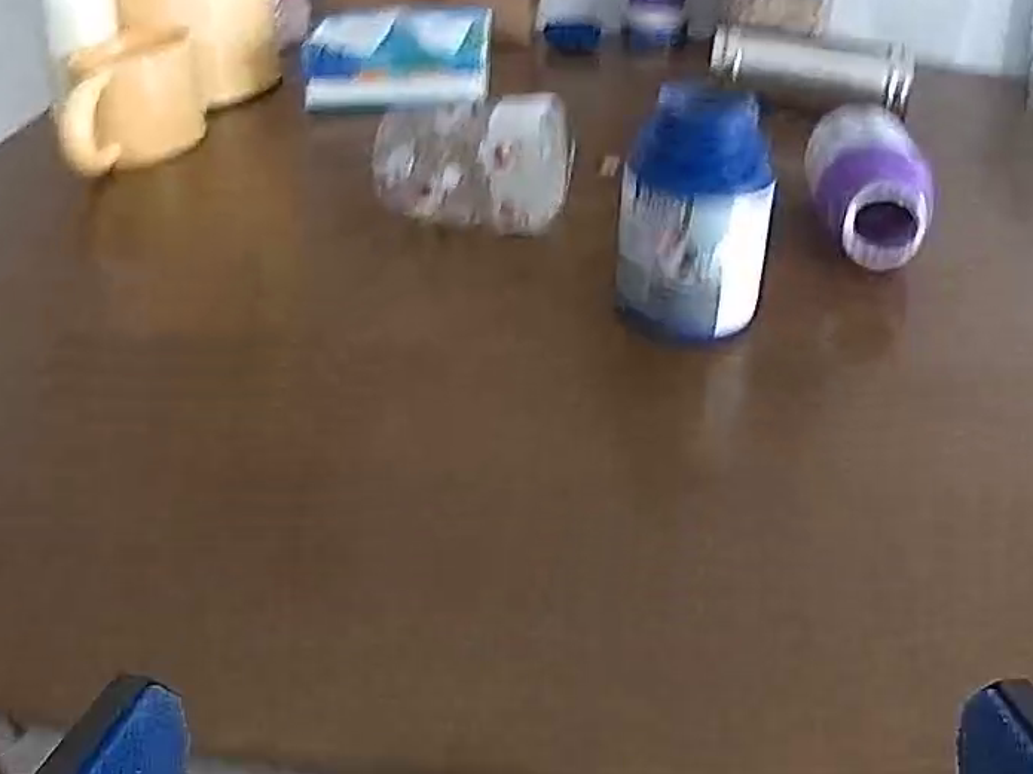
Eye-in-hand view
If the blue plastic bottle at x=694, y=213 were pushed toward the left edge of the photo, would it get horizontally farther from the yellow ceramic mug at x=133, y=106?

no

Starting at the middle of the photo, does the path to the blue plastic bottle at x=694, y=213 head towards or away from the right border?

towards

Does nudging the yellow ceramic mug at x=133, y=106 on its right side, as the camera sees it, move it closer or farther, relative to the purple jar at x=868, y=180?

farther

